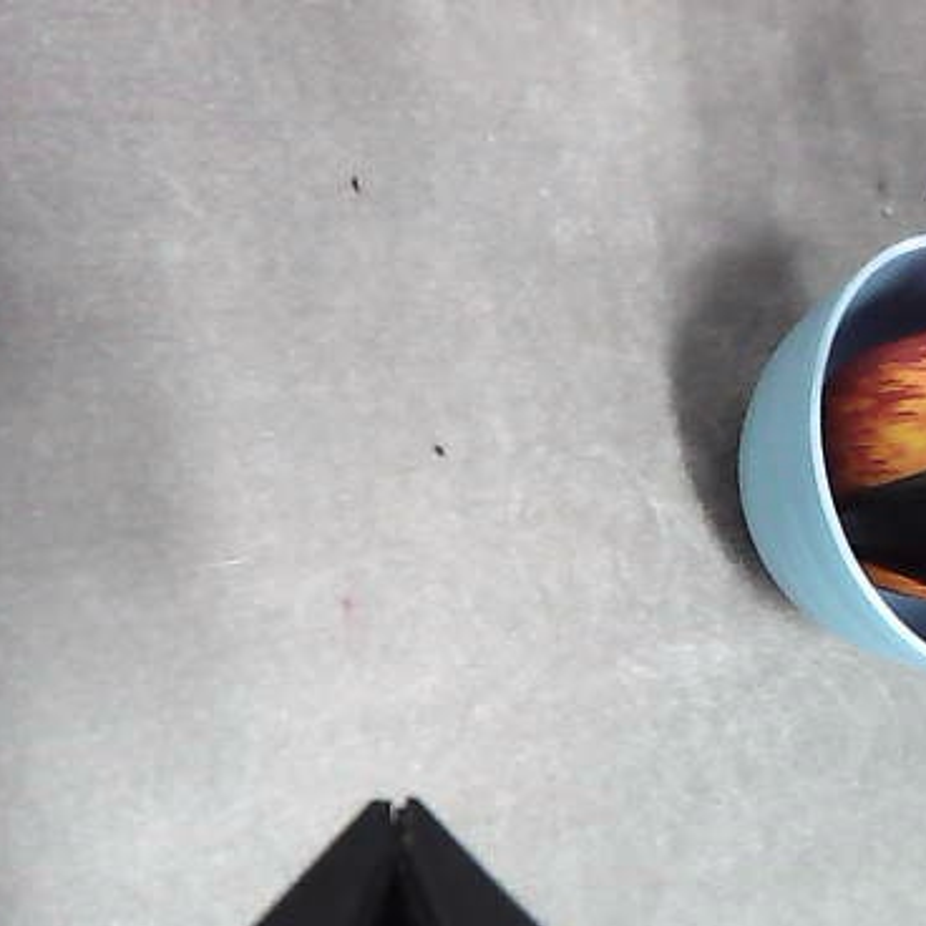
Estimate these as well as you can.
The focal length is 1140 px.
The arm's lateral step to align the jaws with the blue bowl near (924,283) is 0.15 m to the right.
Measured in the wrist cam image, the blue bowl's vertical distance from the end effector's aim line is 0.04 m up.
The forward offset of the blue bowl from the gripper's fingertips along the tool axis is 0.23 m.
